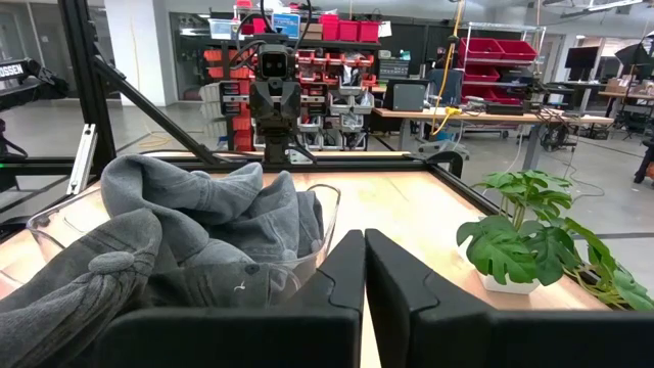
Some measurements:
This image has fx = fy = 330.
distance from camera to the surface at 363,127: 246.9 cm
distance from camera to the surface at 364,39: 230.0 cm
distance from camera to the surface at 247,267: 20.9 cm
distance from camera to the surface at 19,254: 41.0 cm
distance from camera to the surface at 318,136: 251.0 cm
